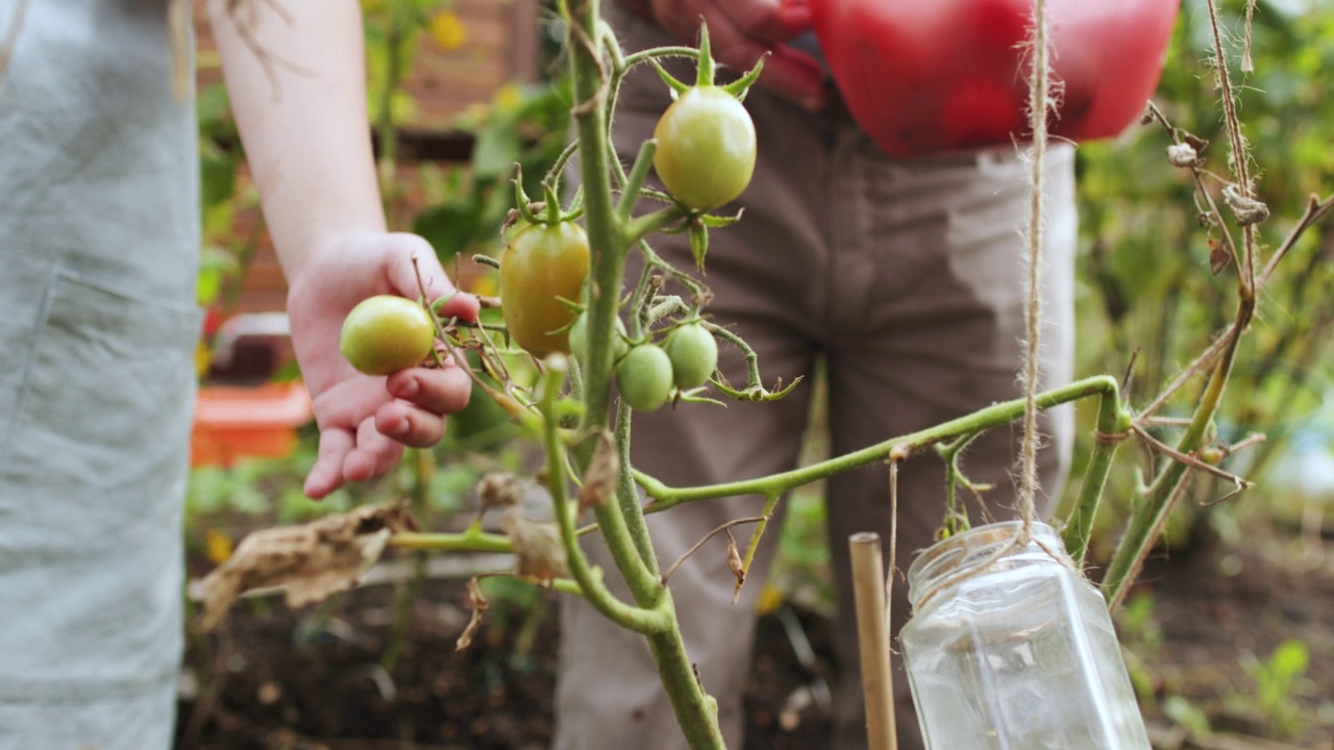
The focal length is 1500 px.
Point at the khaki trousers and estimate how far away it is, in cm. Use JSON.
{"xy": [886, 370], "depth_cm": 130.8}
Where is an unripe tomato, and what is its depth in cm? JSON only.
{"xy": [542, 284], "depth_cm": 58.6}
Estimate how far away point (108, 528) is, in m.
1.060
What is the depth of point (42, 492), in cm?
101.8
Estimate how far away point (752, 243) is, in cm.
122.6
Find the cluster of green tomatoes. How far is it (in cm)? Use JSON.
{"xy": [562, 267], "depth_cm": 58.1}
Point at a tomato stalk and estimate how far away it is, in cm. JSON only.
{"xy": [880, 451], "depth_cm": 61.7}
